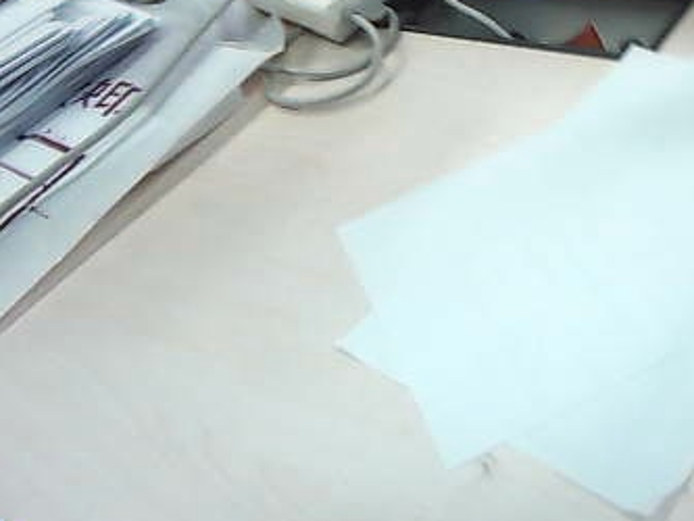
what depth is the table at pixel <215, 415> at

The distance from the camera to the table at pixel <215, 415> is 20.9 inches.

Compute the norm of the vector from the spot at pixel <617, 449> to the table at pixel <215, 415>.

distance from the spot at pixel <617, 449> to the table at pixel <215, 415> is roughly 8.8 inches

Is the spot at pixel <13, 78> out past 66 inches from the camera? (Y/N)

N

Tell me if the spot at pixel <38, 276> is beyond 20 inches from the camera. (Y/N)

Y

How far is the spot at pixel <13, 78> from the spot at pixel <482, 474>?

The real-world distance between the spot at pixel <13, 78> and the spot at pixel <482, 474> is approximately 20.2 inches.

Given 30 inches, is the spot at pixel <482, 474> nearer the camera than that? (Y/N)

Y

Please tell me the depth of the spot at pixel <105, 15> as seen from the camera.

The spot at pixel <105, 15> sits 31.6 inches from the camera.

Which is more close to camera, the spot at pixel <617, 449> or the spot at pixel <9, 105>?

Measured from the camera, the closer of the spot at pixel <617, 449> and the spot at pixel <9, 105> is the spot at pixel <617, 449>.

